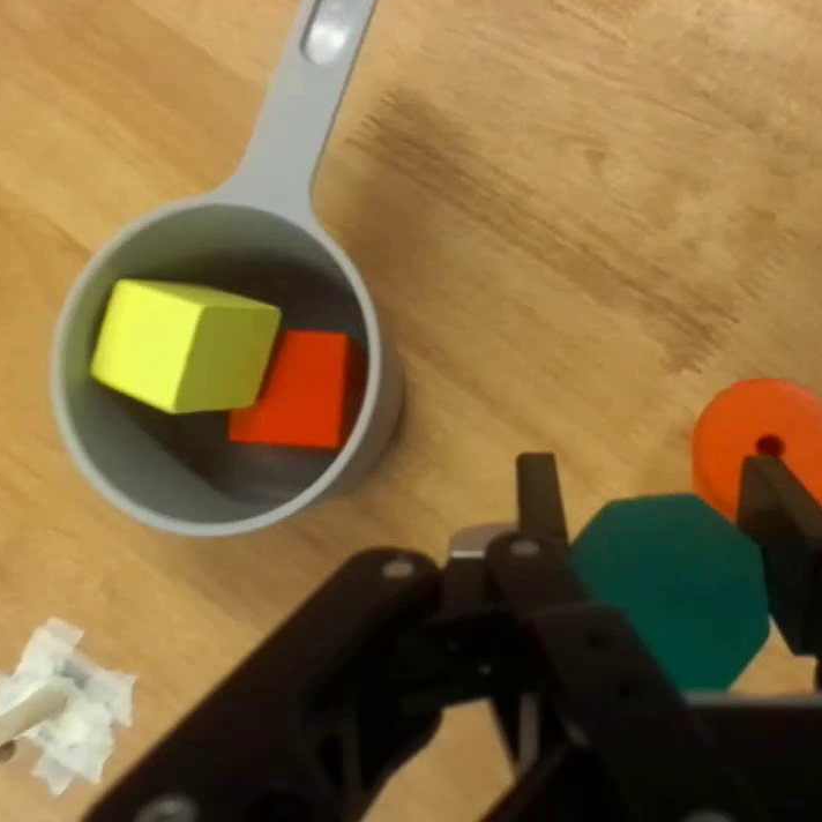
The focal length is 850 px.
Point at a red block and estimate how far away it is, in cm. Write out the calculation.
Pixel: (296, 395)
Opposite edges: (291, 447), (299, 331)
Span in pixels = √((299 - 291)² + (447 - 331)²) = 116 px
True span ≈ 3.3 cm
Depth = focal length · true span / span in pixels = 850 · 3.3 / 116 = 24.2 cm
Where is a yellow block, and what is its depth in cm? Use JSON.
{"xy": [195, 345], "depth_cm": 21.2}
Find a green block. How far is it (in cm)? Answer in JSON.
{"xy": [677, 585], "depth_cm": 15.4}
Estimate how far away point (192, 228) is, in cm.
22.3
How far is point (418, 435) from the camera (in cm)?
26.6
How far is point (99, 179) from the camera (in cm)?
28.5
